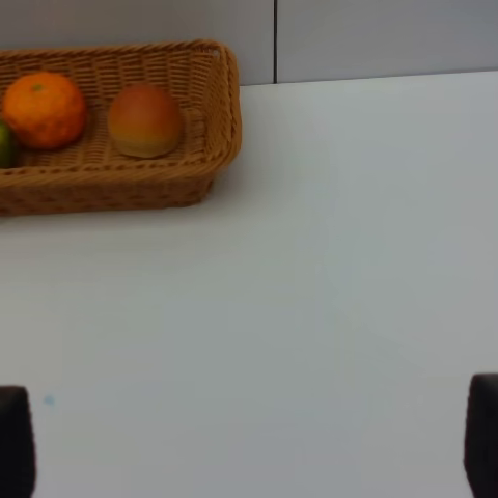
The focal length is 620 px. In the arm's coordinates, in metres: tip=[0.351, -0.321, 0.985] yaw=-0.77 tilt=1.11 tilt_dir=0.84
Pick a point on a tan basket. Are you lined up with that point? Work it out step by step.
Tan basket: pixel (73, 187)
Going straight down, the gripper lands: below the image
Gap right in the image ≈ -0.146 m
Gap up in the image ≈ 0.320 m
Image right, in the arm's axes = (cos(yaw), sin(yaw)) = (cos(-0.77), sin(-0.77)) = (0.718, -0.696)
Image up, in the arm's axes = (-sin(yaw), cos(yaw)) = (0.696, 0.718)
Move = gap right × image right + gap up × image up = -0.146 × (0.718, -0.696) + 0.320 × (0.696, 0.718) = (0.118, 0.331) m
New position = tip + move = (0.351, -0.321) + (0.118, 0.331) = (0.469, 0.010) m
Distance to move = √(0.118² + 0.331²) = 0.351 m
Lined up (within 0.02 m)? 0.351 ≥ 0.02, so no
